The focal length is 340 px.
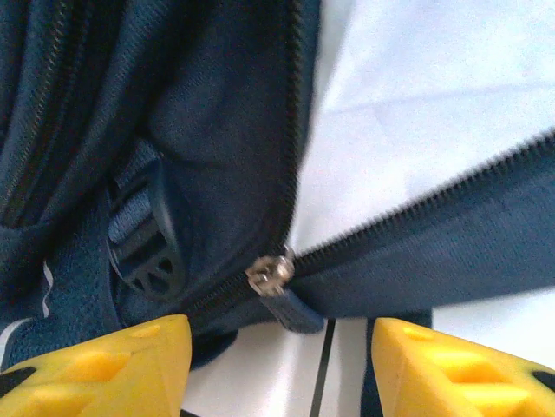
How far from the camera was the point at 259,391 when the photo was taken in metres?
0.16

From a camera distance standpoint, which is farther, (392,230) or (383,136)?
(383,136)

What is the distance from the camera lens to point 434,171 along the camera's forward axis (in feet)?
0.58

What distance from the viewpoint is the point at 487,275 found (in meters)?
0.09

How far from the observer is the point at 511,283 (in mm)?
94

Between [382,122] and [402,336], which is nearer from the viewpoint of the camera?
[402,336]

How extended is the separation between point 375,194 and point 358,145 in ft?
0.11

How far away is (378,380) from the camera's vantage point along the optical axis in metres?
0.09

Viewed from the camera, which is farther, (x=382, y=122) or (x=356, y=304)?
(x=382, y=122)

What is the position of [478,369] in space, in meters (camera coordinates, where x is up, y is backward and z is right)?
(-0.033, -0.070, 0.042)

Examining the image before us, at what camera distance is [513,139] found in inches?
6.54

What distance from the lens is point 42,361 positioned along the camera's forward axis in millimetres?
67

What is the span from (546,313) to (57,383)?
160 mm

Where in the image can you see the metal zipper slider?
(271, 274)

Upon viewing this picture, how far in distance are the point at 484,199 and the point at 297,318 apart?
2.33 inches

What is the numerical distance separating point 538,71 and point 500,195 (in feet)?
0.50

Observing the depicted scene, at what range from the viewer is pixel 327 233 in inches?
7.17

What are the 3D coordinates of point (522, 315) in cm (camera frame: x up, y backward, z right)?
(-4.1, -13.4, 9.7)
